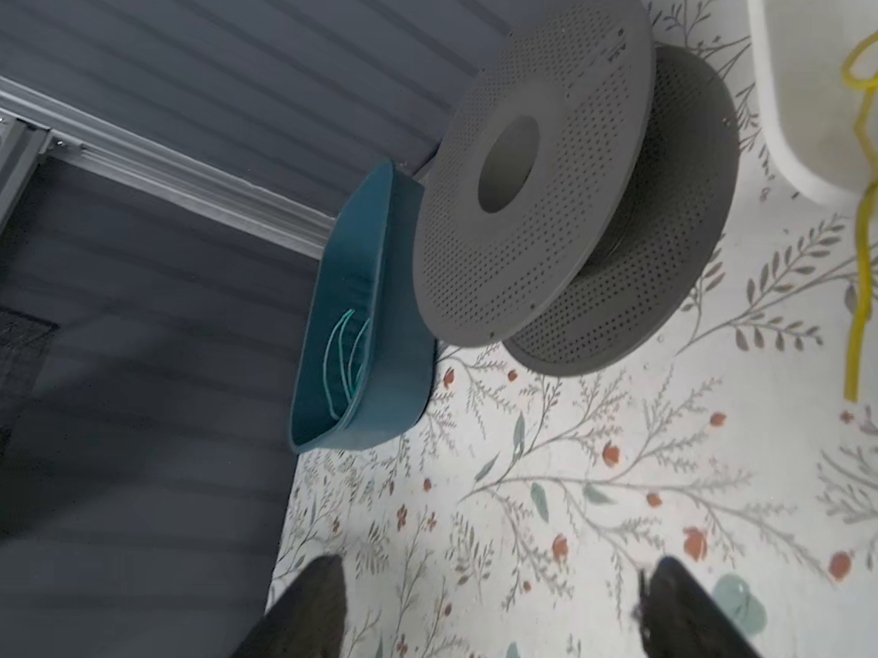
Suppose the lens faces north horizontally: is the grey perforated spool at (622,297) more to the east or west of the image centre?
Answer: east
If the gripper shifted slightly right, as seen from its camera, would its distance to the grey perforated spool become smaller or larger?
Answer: smaller
